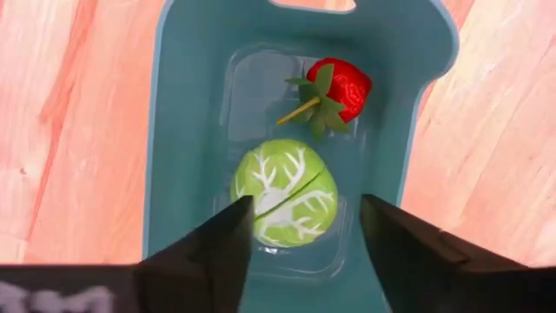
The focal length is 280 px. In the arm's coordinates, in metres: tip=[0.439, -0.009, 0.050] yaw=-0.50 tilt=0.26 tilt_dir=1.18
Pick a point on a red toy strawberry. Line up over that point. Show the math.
Red toy strawberry: pixel (334, 88)
Going straight down, the gripper lands at: (304, 196)
Offset right in the image ≈ 0.015 m
Offset up in the image ≈ 0.049 m
Image right, in the arm's axes = (cos(yaw), sin(yaw)) = (cos(-0.50), sin(-0.50)) = (0.878, -0.479)
Image up, in the arm's axes = (-sin(yaw), cos(yaw)) = (0.479, 0.878)
Move = offset right · image right + offset up · image up = 0.015 · (0.878, -0.479) + 0.049 · (0.479, 0.878) = (0.037, 0.036) m
Target = tip + move = (0.439, -0.009) + (0.037, 0.036) = (0.476, 0.027) m
Distance to move = √(0.037² + 0.036²) = 0.052 m
Lined up to begin with (within 0.02 m)? 0.052 ≥ 0.02, so no
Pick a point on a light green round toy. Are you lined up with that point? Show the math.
Light green round toy: pixel (282, 175)
Going straight down, the gripper lands at: (304, 196)
Offset right in the image ≈ -0.010 m
Offset up in the image ≈ 0.009 m
Image right, in the arm's axes = (cos(yaw), sin(yaw)) = (cos(-0.50), sin(-0.50)) = (0.878, -0.479)
Image up, in the arm's axes = (-sin(yaw), cos(yaw)) = (0.479, 0.878)
Move = offset right · image right + offset up · image up = -0.010 · (0.878, -0.479) + 0.009 · (0.479, 0.878) = (-0.004, 0.013) m
Target = tip + move = (0.439, -0.009) + (-0.004, 0.013) = (0.435, 0.004) m
Distance to move = √((-0.004)² + 0.013²) = 0.014 m
Lined up (within 0.02 m)? 0.014 < 0.02, so yes
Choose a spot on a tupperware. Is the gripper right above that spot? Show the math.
Tupperware: pixel (236, 44)
Going straight down, the gripper lands at: (304, 196)
Offset right in the image ≈ -0.035 m
Offset up in the image ≈ 0.075 m
Image right, in the arm's axes = (cos(yaw), sin(yaw)) = (cos(-0.50), sin(-0.50)) = (0.878, -0.479)
Image up, in the arm's axes = (-sin(yaw), cos(yaw)) = (0.479, 0.878)
Move = offset right · image right + offset up · image up = -0.035 · (0.878, -0.479) + 0.075 · (0.479, 0.878) = (0.005, 0.083) m
Target = tip + move = (0.439, -0.009) + (0.005, 0.083) = (0.444, 0.074) m
Distance to move = √(0.005² + 0.083²) = 0.083 m
Lined up (within 0.02 m)? 0.083 ≥ 0.02, so no
